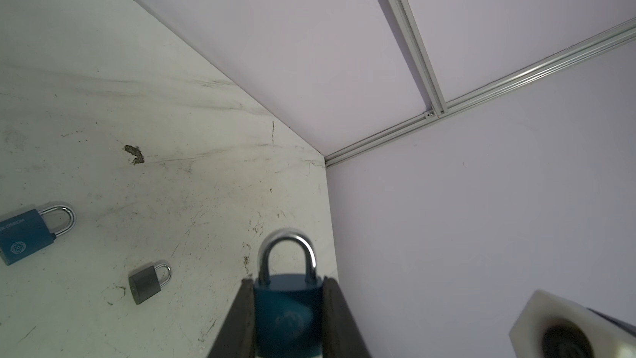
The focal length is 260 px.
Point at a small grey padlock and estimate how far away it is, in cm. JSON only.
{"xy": [145, 285], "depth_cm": 31.8}
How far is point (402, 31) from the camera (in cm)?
53.8
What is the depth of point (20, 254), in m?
0.24
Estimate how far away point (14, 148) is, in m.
0.27
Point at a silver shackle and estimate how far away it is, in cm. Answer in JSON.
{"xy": [285, 234], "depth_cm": 10.5}
